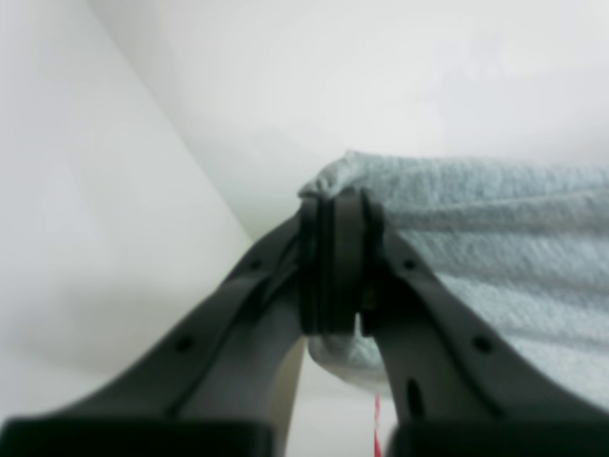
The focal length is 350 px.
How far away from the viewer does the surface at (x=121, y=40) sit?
approx. 552 mm
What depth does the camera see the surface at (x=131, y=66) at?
approx. 572 mm
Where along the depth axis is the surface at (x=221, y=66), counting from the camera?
approx. 553 mm
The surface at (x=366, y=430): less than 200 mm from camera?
no
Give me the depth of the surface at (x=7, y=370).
approx. 339 mm
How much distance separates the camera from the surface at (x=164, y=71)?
approx. 574 mm
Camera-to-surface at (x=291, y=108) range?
approx. 579 mm
